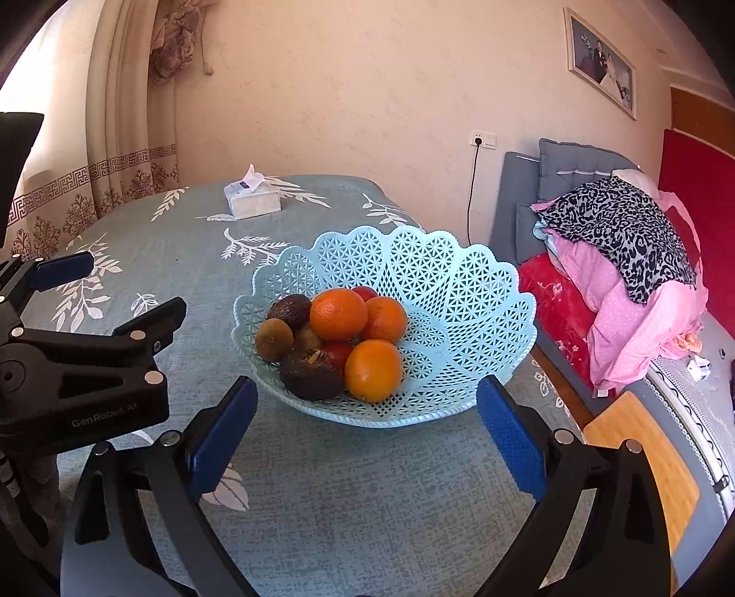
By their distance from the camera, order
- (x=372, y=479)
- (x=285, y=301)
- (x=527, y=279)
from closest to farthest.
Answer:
(x=372, y=479), (x=285, y=301), (x=527, y=279)

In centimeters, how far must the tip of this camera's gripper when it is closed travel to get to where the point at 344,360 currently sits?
5.7

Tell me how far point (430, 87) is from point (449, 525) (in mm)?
1525

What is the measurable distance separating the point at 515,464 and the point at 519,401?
0.13 metres

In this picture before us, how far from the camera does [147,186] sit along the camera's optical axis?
72.8 centimetres

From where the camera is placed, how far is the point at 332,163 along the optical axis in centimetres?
120.4

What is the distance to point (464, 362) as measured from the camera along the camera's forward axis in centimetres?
19.5

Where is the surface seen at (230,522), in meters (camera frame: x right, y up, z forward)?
(-0.069, -0.114, 0.100)

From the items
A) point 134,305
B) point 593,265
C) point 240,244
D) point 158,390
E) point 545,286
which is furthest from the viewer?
point 545,286

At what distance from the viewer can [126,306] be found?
24.8 centimetres

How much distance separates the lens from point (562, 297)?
1070 mm

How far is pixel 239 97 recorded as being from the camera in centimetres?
92.8

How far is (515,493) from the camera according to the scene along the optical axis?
0.11 metres

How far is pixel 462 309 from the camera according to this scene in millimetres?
238

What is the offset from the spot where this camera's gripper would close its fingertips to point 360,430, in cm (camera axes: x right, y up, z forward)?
(-0.3, -4.1, 2.7)

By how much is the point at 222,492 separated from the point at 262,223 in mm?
412

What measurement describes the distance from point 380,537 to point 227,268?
32.5 cm

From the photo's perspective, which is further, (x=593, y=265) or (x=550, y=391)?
(x=593, y=265)

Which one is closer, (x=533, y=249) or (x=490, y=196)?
(x=533, y=249)

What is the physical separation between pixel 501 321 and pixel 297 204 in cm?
45.9

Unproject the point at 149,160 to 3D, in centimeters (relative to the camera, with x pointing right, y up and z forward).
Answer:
(-76.1, 49.9, 68.8)

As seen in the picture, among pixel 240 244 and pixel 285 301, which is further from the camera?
pixel 240 244

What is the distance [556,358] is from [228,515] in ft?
4.70

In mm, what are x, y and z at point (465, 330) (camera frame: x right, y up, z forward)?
(83, -24, 223)

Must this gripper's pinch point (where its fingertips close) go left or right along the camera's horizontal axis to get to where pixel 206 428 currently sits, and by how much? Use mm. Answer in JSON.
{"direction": "left", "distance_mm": 49}

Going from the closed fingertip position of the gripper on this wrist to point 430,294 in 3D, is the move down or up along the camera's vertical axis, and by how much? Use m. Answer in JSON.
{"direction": "up", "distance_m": 0.043}

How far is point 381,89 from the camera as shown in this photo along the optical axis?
104.0 cm
